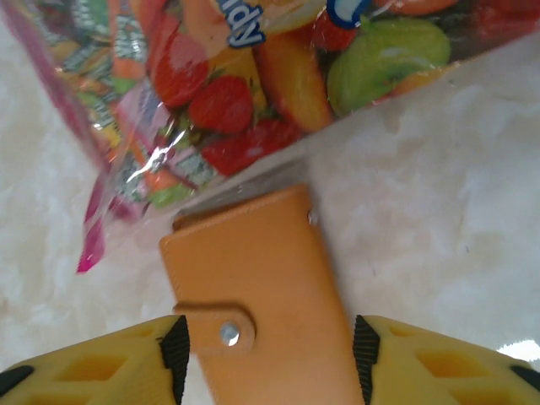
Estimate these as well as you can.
Please determine how far apart point (226, 380) and the card holder at (261, 295) are.
about 0.049 metres
Please tell me the depth of the candy bag at (253, 76) as seen from the camera.
about 0.105 metres
Which one's further back, point (103, 353) or point (402, 180)?
point (402, 180)
From where the camera stands, is point (414, 29) or the card holder at (261, 295) closer?
point (414, 29)
Where along the depth axis is point (219, 26), counting from the camera?
about 0.101 metres
What depth would a depth sensor at the camera report for point (165, 254)?
about 0.165 metres
